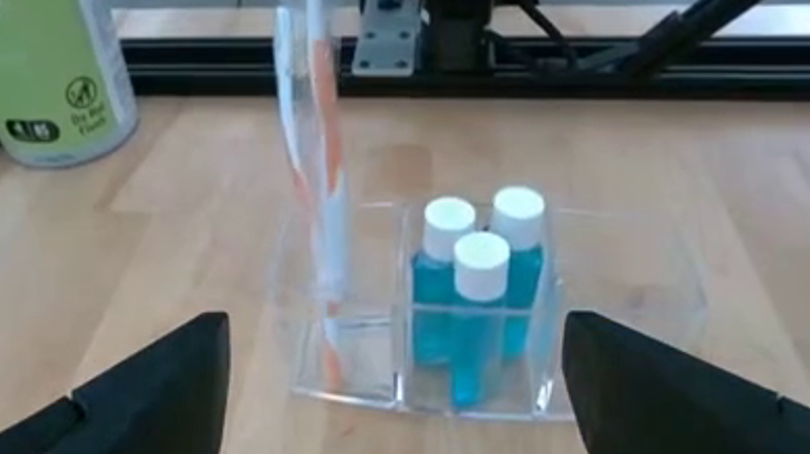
Tell the distance of the fingers tips to the white cap at (482, 250).
About 6.8 in

